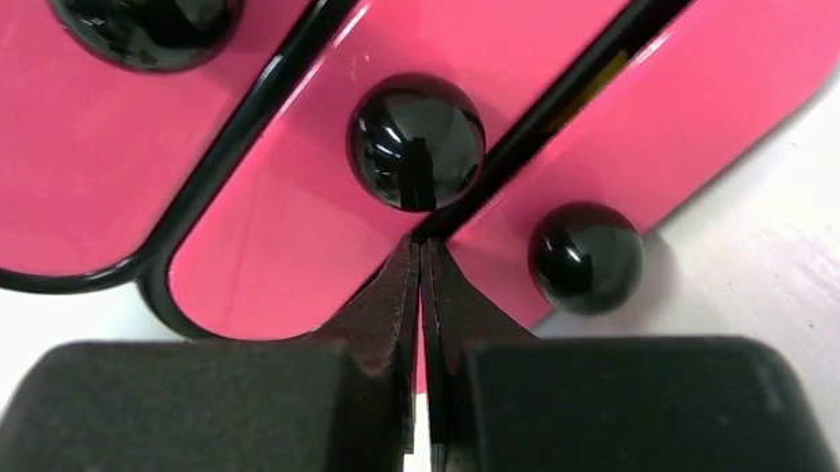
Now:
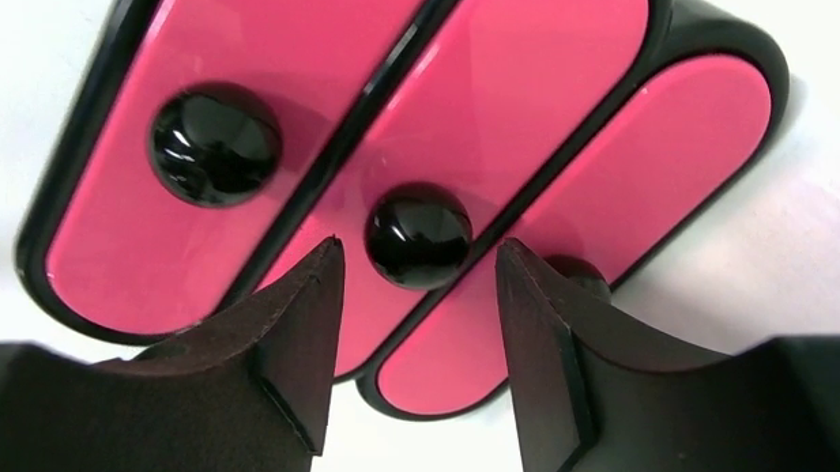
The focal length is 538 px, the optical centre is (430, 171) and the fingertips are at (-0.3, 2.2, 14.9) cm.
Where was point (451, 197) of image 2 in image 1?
[460, 95]
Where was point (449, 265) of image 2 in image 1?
[456, 182]
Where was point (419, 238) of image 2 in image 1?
[420, 144]
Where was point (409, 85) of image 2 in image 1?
out of view
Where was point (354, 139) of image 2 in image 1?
[339, 8]
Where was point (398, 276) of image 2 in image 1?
[390, 192]
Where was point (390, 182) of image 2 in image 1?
[379, 75]
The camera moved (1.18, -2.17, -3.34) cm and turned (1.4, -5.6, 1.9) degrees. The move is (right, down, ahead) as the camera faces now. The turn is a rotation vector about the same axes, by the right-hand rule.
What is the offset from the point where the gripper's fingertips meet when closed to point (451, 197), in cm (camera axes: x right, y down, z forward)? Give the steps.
In image 1: (460, 95)
Lens distortion: small
Corrected for the turn = (460, 95) rotated by (-1.4, 5.6, -1.9) degrees = (511, 106)
Parallax in y = 106 − 197 = -91 px
Pixels from centre = 106 − 171 = -65 px
Depth = (focal length × move down − pixels from centre × move ahead) / parallax = (538 × (-2.17) − (-65) × (-3.34)) / (-91) = (-1167.46 − 217.1) / (-91) = -1384.56 / (-91) = 15.2 cm
Right of the camera = (x − centre x) × depth / focal length = (451 − 430) × 15.2 / 538 = 0.6 cm
Down from the camera = (y − centre y) × depth / focal length = (197 − 171) × 15.2 / 538 = 0.7 cm
From the fingertips = (right, down, depth) − fingertips = (0.6, 0.7, 15.2) − (-0.3, 2.2, 14.9) = (0.9, -1.5, 0.3) cm
If I closed now, would that point be between the fingertips? maybe
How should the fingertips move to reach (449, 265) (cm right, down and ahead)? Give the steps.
In image 1: (456, 182)
Lens distortion: small
Corrected for the turn = (456, 182) rotated by (-1.4, 5.6, -1.9) degrees = (510, 194)
Parallax in y = 194 − 265 = -71 px
Pixels from centre = 194 − 171 = 23 px
Depth = (focal length × move down − pixels from centre × move ahead) / parallax = (538 × (-2.17) − 23 × (-3.34)) / (-71) = (-1167.46 − (-76.82)) / (-71) = -1090.64 / (-71) = 15.4 cm
Right of the camera = (x − centre x) × depth / focal length = (449 − 430) × 15.4 / 538 = 0.5 cm
Down from the camera = (y − centre y) × depth / focal length = (265 − 171) × 15.4 / 538 = 2.7 cm
From the fingertips = (right, down, depth) − fingertips = (0.5, 2.7, 15.4) − (-0.3, 2.2, 14.9) = (0.8, 0.5, 0.5) cm
If I closed now, would that point be between the fingertips? yes
